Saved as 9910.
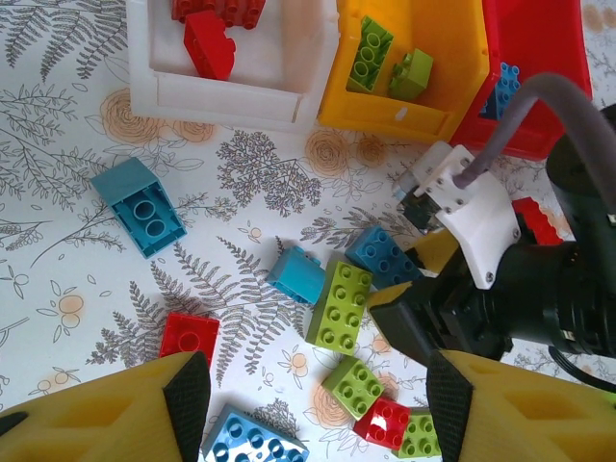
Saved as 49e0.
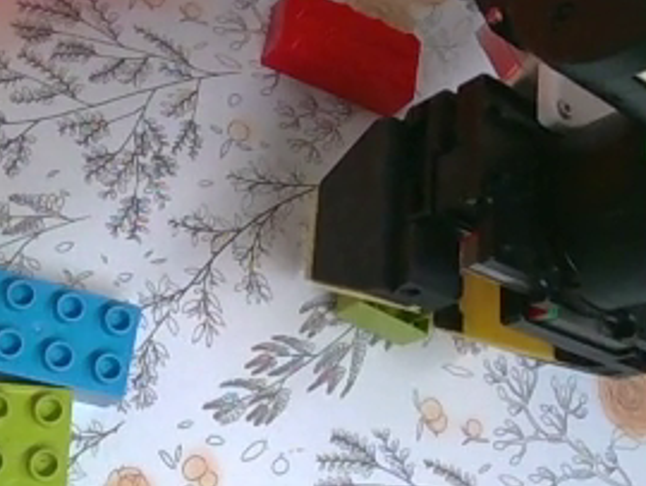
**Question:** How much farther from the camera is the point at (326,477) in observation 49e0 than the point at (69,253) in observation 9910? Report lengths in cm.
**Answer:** 11.0 cm

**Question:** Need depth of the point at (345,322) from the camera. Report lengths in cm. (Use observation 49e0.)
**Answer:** 36.5 cm

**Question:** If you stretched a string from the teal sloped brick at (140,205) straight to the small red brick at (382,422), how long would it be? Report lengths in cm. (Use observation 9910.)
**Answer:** 22.8 cm

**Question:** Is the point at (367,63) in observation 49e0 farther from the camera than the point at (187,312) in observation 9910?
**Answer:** yes

